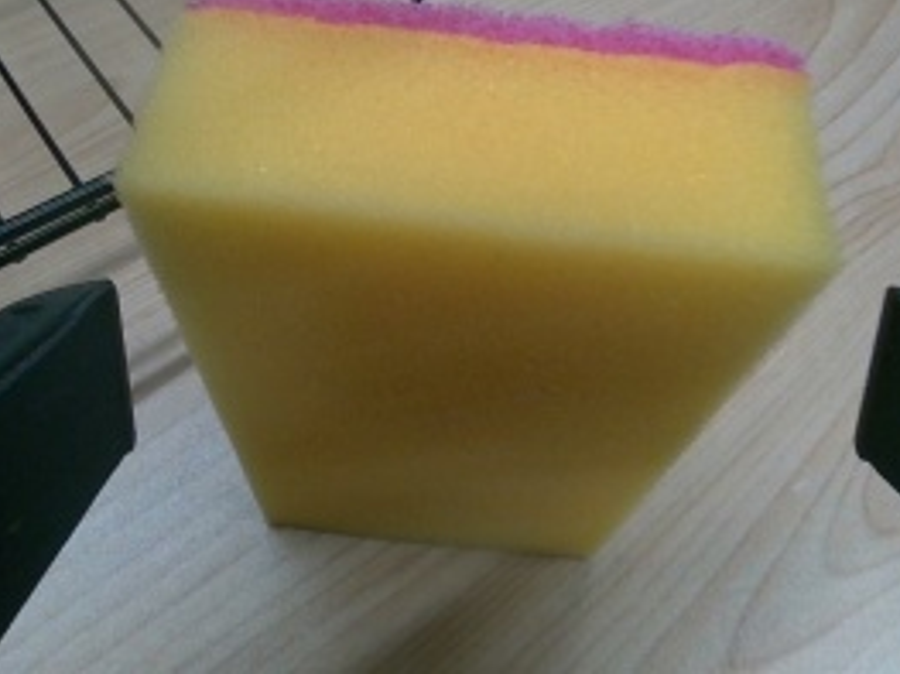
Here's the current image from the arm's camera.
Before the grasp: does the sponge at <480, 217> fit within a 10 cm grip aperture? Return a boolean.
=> True
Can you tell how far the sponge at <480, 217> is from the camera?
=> The camera is 2.8 in from the sponge at <480, 217>.
